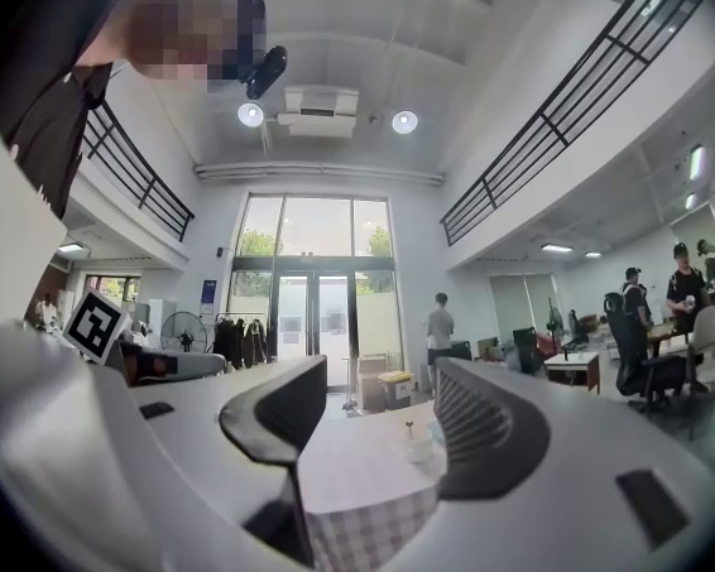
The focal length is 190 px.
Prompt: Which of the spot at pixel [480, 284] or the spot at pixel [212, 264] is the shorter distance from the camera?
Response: the spot at pixel [212, 264]

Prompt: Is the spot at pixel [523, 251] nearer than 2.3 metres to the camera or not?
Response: no

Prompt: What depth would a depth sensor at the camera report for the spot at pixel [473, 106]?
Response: 2.37 metres

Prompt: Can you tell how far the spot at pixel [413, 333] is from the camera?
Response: 3.57 metres

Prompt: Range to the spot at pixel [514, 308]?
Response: 4.04 metres

